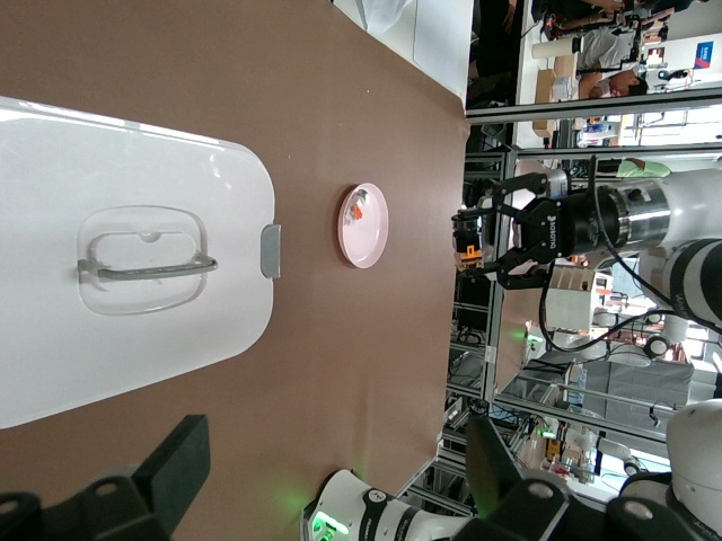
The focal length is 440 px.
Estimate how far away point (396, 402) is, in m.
1.213
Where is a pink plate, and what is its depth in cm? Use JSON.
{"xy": [364, 211], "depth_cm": 94.4}
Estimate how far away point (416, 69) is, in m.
1.103
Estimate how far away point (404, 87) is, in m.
1.057
